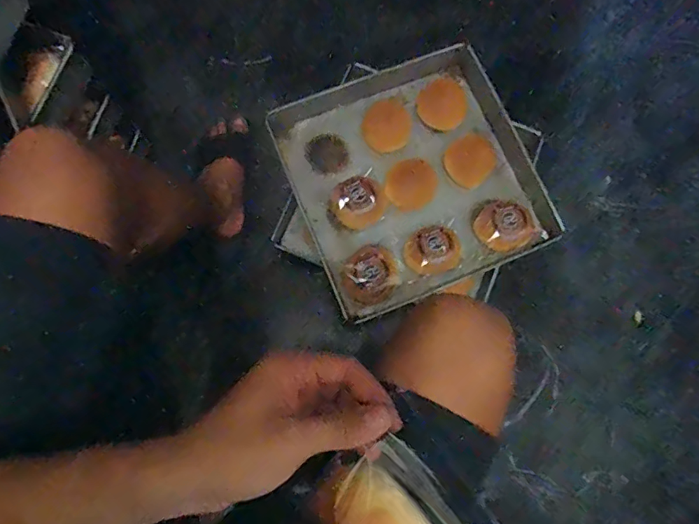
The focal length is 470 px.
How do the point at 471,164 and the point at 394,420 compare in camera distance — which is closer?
the point at 394,420

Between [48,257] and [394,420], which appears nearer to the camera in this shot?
[394,420]

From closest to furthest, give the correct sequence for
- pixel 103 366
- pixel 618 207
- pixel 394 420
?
pixel 394 420, pixel 103 366, pixel 618 207

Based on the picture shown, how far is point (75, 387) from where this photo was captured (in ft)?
2.866

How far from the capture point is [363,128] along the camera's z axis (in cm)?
93.8

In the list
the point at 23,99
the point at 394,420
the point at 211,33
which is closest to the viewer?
the point at 394,420

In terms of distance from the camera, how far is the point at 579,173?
3.347 ft

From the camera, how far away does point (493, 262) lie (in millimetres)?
880

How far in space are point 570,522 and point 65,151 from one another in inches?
40.88

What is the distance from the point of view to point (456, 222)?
92.8 cm

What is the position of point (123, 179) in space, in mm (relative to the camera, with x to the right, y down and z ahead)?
(-401, -146, 831)

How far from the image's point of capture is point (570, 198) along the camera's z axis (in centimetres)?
103.3

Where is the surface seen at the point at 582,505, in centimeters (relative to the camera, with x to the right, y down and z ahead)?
(40.4, 42.3, 81.2)

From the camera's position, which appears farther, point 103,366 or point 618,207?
point 618,207

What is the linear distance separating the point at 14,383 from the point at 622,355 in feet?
3.720

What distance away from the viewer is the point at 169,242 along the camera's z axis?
914 millimetres

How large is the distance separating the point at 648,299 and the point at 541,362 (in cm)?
23.3

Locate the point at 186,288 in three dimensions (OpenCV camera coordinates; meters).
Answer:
(-0.316, 0.051, 0.910)

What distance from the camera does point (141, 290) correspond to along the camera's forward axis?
2.921ft

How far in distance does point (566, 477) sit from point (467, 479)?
0.186 metres

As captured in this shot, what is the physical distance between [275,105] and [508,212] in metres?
0.487

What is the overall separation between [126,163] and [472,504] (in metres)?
0.908

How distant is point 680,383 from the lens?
0.819 m
